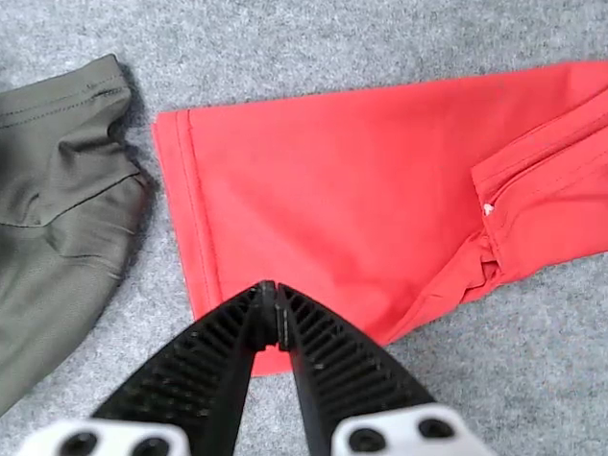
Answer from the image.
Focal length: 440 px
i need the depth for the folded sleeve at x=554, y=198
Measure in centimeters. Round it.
26 cm

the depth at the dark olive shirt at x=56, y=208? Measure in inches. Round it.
9 in

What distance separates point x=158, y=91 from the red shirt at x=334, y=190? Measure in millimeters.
120 mm

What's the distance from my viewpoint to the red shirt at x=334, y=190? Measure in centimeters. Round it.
26 cm

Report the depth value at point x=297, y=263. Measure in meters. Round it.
0.26 m

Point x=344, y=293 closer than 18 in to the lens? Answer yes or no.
Yes

